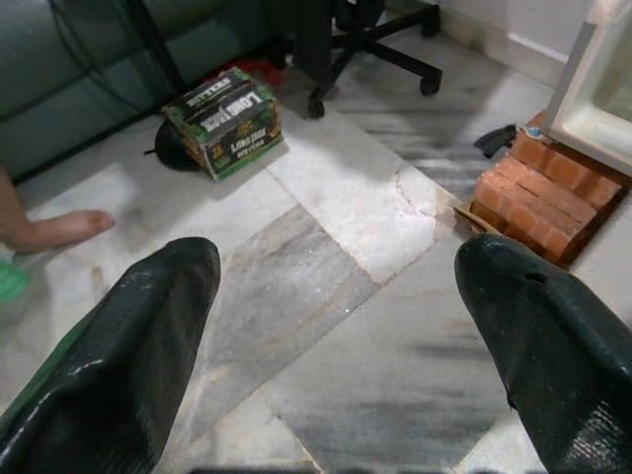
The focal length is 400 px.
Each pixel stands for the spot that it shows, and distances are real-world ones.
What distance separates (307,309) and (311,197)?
0.300m

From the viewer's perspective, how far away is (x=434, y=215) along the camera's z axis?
0.927m

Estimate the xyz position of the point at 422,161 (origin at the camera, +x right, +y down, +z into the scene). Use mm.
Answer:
(266, -194, 1021)

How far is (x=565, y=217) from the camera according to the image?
73.9 centimetres

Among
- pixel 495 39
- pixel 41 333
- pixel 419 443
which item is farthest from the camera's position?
pixel 495 39

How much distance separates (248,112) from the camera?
0.994 metres

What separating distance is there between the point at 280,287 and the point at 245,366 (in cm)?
18.0

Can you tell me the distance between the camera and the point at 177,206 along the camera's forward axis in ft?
3.439

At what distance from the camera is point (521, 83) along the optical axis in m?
1.126

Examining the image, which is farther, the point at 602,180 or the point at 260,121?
the point at 260,121

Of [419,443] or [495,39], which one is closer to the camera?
[419,443]

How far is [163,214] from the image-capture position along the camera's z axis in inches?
40.89

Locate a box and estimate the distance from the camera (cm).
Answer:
(227, 121), 98.0 cm

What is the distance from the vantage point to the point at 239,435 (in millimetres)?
730

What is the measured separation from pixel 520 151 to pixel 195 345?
0.849 meters

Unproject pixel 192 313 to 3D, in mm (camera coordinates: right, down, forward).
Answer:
(-26, 16, 83)

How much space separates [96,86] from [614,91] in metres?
1.187

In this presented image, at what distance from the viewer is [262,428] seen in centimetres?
73.2
